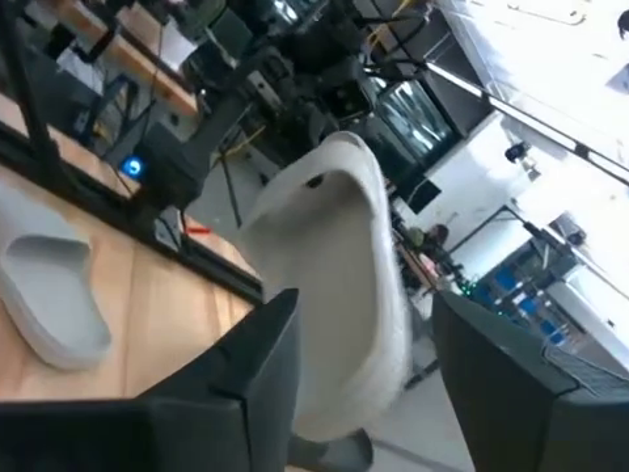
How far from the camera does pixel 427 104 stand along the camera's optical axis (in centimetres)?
489.5

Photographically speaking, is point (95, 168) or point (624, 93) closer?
point (95, 168)

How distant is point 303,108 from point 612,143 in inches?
134.25

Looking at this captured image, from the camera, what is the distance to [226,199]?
3813mm

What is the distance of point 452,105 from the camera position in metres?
4.813

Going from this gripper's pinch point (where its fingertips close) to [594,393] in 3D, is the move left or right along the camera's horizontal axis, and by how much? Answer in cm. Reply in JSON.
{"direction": "right", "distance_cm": 2.2}

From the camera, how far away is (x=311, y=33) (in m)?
0.445

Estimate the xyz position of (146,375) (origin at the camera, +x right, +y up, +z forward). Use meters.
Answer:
(-0.201, -0.168, 0.524)

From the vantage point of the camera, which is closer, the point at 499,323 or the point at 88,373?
the point at 499,323

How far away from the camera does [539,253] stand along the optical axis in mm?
4384

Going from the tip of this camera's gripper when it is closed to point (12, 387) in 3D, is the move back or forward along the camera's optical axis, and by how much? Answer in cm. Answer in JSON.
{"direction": "forward", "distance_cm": 28.7}

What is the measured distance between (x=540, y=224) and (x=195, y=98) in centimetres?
398.1

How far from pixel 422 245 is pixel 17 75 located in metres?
3.867

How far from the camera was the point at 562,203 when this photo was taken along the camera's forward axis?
4374 mm

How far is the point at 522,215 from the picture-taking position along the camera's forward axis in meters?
4.455

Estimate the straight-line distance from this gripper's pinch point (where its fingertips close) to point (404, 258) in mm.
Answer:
3923

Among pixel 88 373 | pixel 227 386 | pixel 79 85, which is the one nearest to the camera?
pixel 227 386

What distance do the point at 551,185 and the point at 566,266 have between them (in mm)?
876

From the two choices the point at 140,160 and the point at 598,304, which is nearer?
the point at 140,160

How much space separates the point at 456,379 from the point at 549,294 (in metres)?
4.939

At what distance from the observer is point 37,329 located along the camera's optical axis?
428mm

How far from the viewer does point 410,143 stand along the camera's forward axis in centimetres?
490.0

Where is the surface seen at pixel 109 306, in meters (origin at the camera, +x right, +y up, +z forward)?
(-0.261, -0.090, 0.559)

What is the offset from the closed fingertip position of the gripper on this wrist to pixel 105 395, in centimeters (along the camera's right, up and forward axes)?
(-23.6, -15.1, 35.3)

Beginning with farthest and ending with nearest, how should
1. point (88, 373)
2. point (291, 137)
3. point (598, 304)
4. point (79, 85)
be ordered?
1. point (598, 304)
2. point (79, 85)
3. point (88, 373)
4. point (291, 137)

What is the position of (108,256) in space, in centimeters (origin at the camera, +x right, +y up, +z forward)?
(-29.5, -2.9, 62.7)

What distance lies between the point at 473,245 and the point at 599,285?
1.299 m
